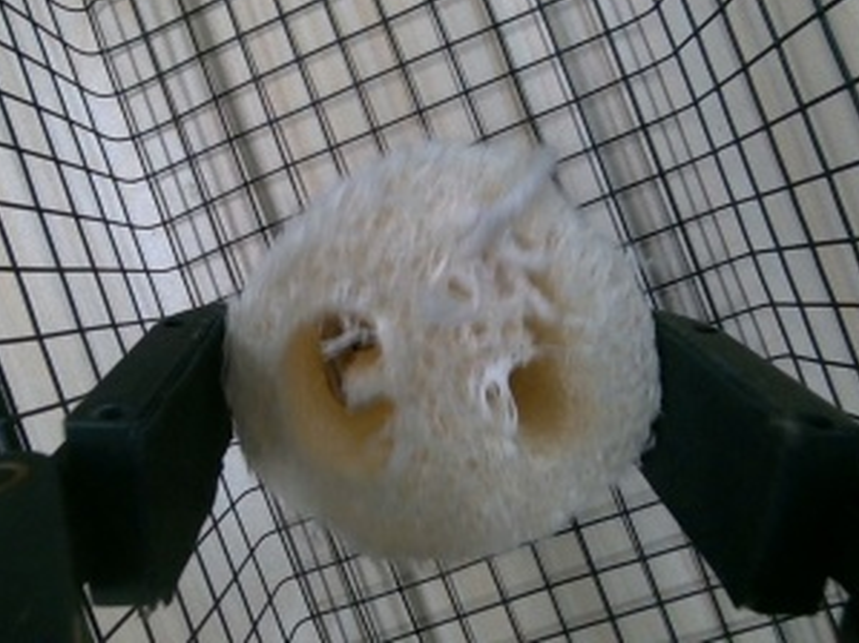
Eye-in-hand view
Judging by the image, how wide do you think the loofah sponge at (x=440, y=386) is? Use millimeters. 56 mm
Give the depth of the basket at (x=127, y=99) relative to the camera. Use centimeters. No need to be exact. 18 cm
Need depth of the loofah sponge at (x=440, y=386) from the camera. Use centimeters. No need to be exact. 8 cm
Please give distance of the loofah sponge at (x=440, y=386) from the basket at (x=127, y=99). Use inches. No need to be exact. 6 in
